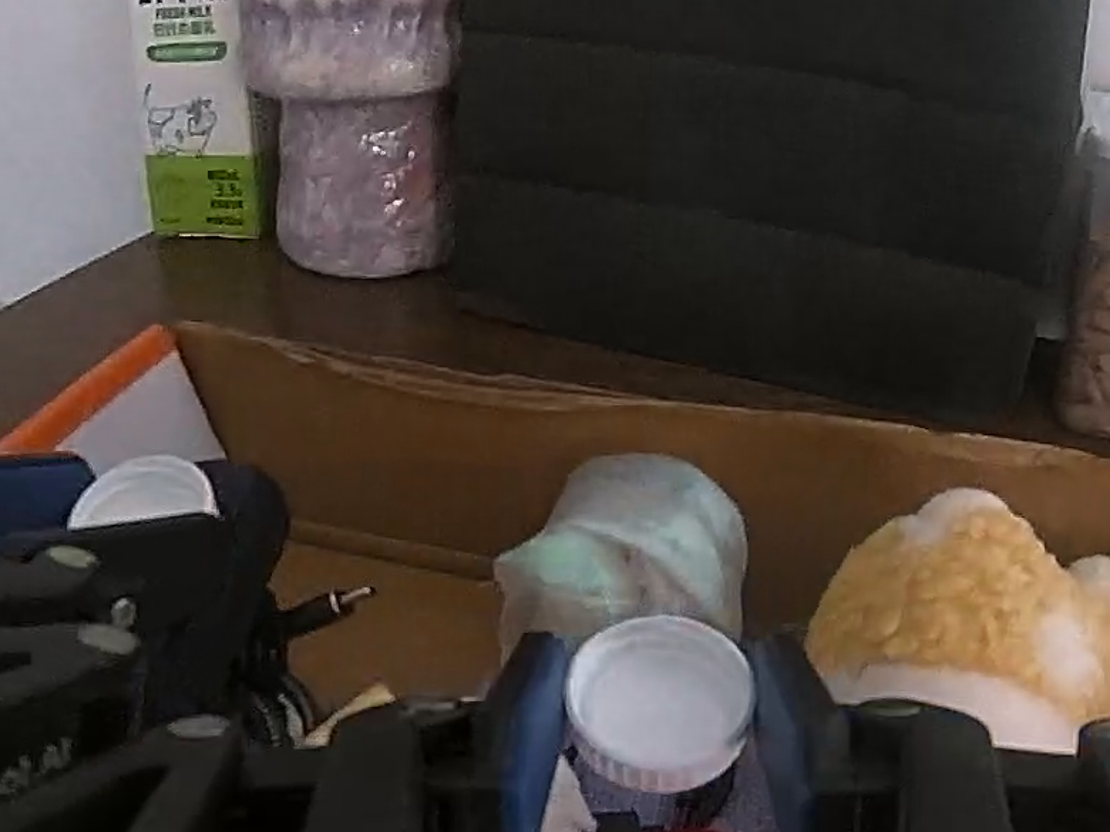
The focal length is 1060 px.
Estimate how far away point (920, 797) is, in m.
0.078
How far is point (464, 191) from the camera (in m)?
0.456
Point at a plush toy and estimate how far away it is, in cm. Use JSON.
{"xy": [954, 610], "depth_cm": 19.7}
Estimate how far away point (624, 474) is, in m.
0.259
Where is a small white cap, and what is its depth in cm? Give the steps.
Location: (661, 687)
Edges: (660, 615), (660, 792)
Apparent span = 792 - 615 = 177 px
Real span ≈ 2.4 cm
Distance = focal length · real span / apparent span = 1060 · 2.4 / 177 = 14.4 cm
